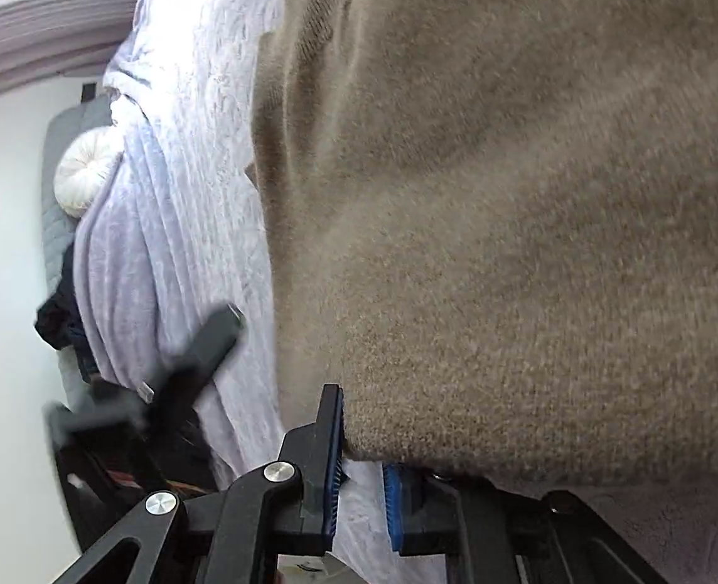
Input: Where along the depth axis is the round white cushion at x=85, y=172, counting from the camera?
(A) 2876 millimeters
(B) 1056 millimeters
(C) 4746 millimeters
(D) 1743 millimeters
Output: (B) 1056 millimeters
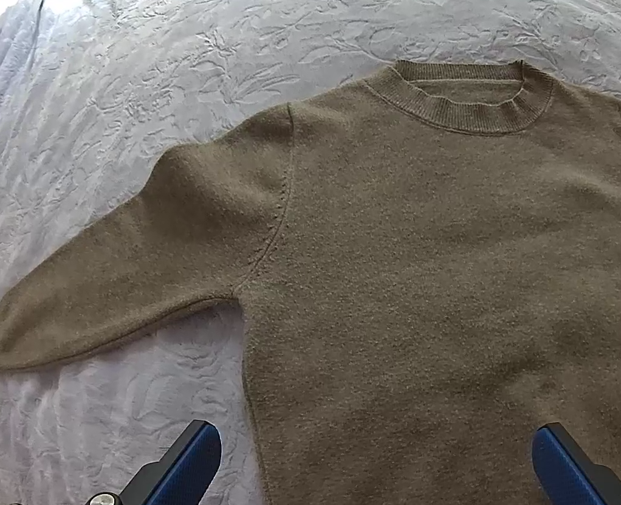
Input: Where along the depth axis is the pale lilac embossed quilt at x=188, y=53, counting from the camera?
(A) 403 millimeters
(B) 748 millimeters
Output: (A) 403 millimeters
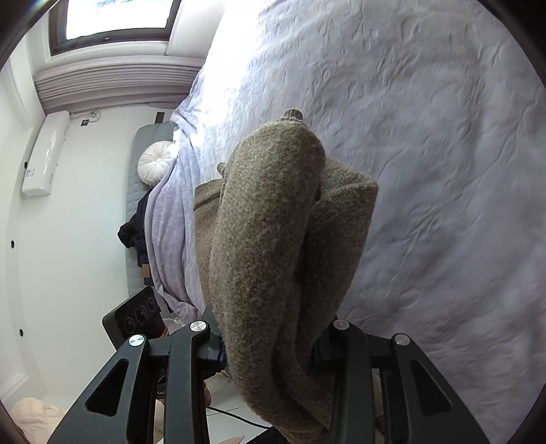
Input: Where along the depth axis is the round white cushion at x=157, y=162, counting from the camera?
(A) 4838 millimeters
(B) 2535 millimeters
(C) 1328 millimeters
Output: (C) 1328 millimeters
